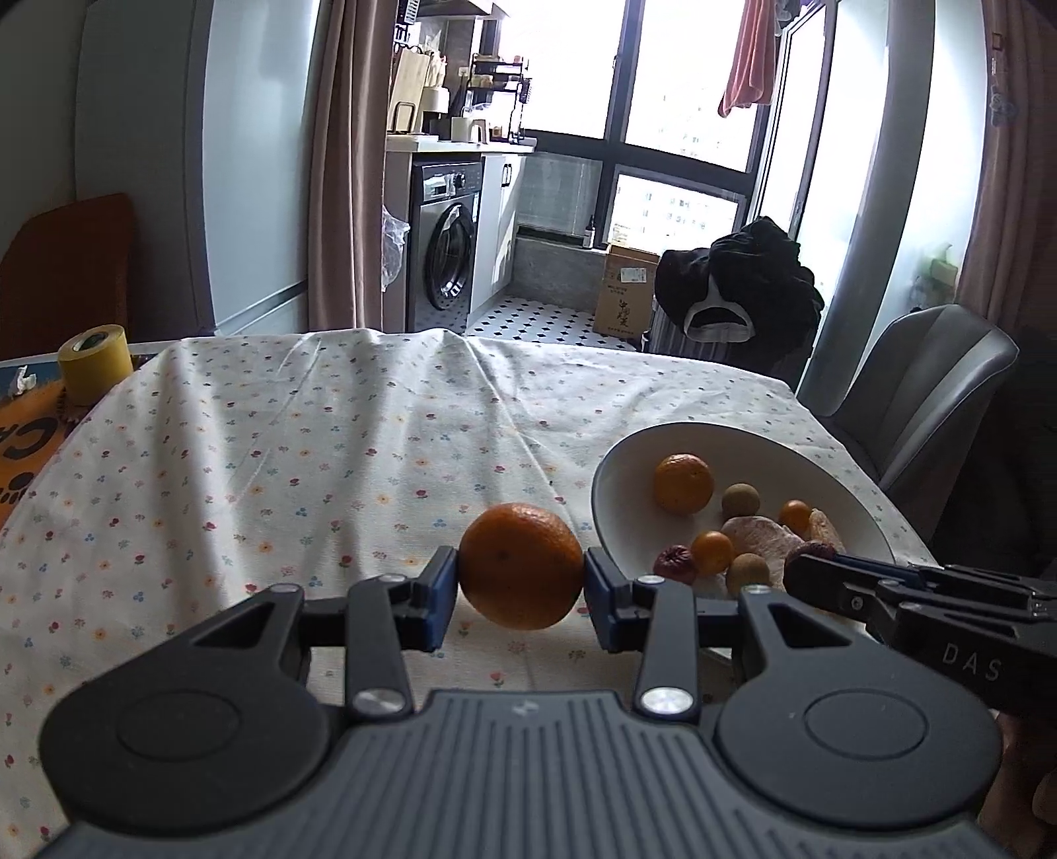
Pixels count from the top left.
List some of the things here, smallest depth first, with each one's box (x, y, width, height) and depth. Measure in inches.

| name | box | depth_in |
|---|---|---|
| brown round fruit | [652, 544, 45, 41] | 9.1 |
| small orange fruit | [690, 531, 45, 45] | 9.5 |
| brown round fruit | [725, 554, 45, 43] | 9.5 |
| white plate | [591, 422, 302, 156] | 11.0 |
| small orange fruit | [778, 500, 35, 39] | 11.4 |
| brown round fruit | [721, 483, 40, 37] | 11.8 |
| grey chair | [820, 305, 199, 236] | 33.6 |
| black jacket | [655, 217, 169, 157] | 41.3 |
| black washing machine | [407, 159, 77, 175] | 63.7 |
| cardboard box | [594, 245, 66, 94] | 94.3 |

